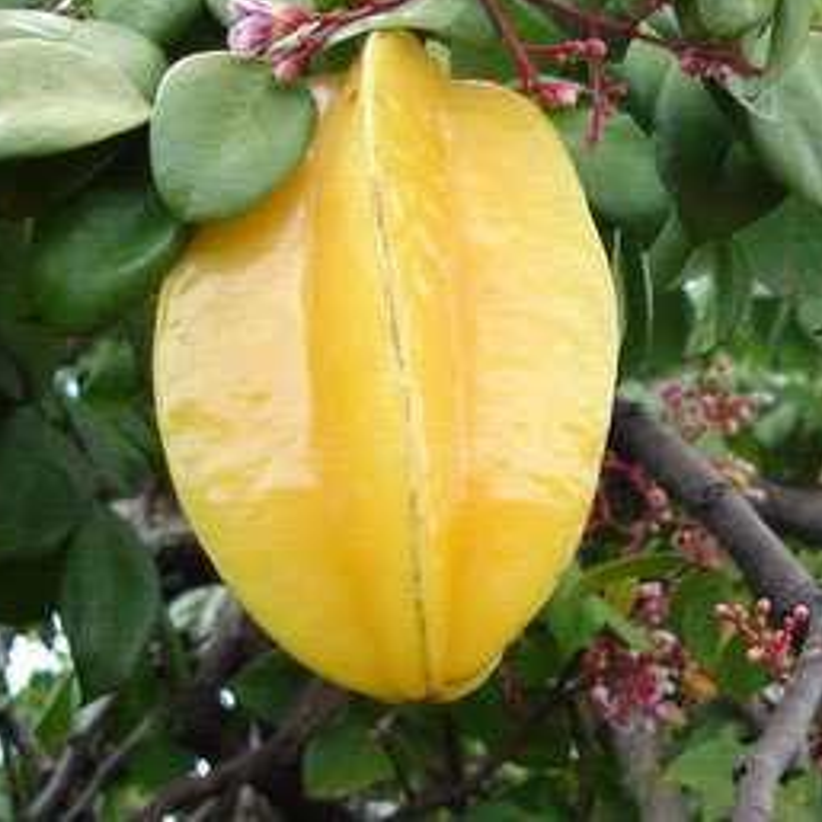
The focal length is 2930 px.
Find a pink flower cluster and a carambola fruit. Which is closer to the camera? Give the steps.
Pink flower cluster: at (638, 673), depth ≈ 80.1 cm
Carambola fruit: at (398, 379), depth ≈ 51.7 cm
Comparison: 51.7 < 80.1
Closer: carambola fruit
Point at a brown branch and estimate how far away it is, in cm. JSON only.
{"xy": [766, 580], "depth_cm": 66.5}
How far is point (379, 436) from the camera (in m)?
0.52
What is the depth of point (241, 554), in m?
0.53
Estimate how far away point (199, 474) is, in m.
0.53
